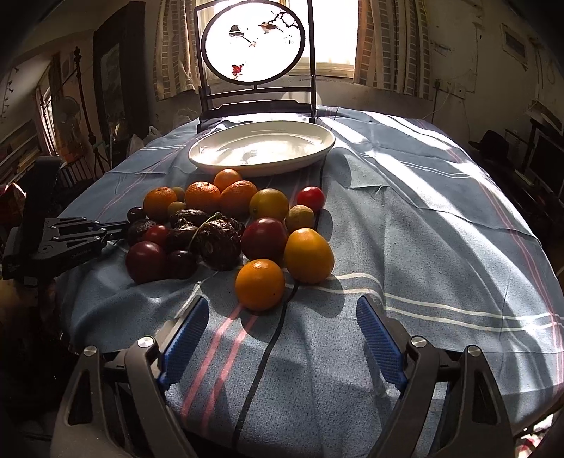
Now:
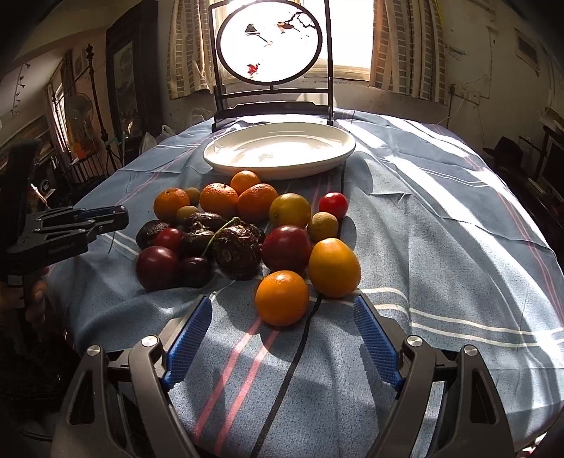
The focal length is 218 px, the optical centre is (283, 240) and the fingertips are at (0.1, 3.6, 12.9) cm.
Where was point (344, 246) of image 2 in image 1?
[317, 235]
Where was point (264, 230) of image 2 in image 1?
[245, 224]
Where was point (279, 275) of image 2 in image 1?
[256, 263]
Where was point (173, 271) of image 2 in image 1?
[161, 264]
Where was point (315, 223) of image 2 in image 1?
[291, 215]
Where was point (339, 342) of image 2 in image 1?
[313, 323]
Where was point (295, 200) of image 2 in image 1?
[273, 194]
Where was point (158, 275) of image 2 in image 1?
[146, 269]
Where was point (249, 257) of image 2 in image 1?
[230, 248]
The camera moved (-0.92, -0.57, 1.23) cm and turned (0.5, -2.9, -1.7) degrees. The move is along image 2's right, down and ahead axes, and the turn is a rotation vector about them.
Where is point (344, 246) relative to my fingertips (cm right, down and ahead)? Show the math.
Same point in image 1: (317, 235)
Lens distortion: too large to triangulate
Depth ≈ 14.5 cm
Right of the camera ≈ 4.2 cm
Down from the camera ≈ 0.5 cm
From the fingertips = (right, down, depth) − fingertips = (4.2, 0.5, 14.5) − (0.1, 3.6, 12.9) = (4.1, -3.1, 1.6) cm
Would the fingertips close on that exact spot? no
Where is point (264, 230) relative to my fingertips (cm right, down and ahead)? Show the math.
Same point in image 1: (245, 224)
Lens distortion: small
Without the rotation = (245, 224) rotated by (-0.5, 2.9, 1.7) degrees = (257, 225)
Parallax in x = 257 − 264 = -7 px, too small to triangulate
Depth ≈ 21.2 cm
Right of the camera = (x − centre x) × depth ÷ focal length = (264 − 283) × 21.2 ÷ 218 = -1.8 cm
Down from the camera = (y − centre y) × depth ÷ focal length = (230 − 240) × 21.2 ÷ 218 = -1.0 cm
From the fingertips = (right, down, depth) − fingertips = (-1.8, -1.0, 21.2) − (0.1, 3.6, 12.9) = (-1.9, -4.6, 8.3) cm
Would the fingertips close on that exact spot? no
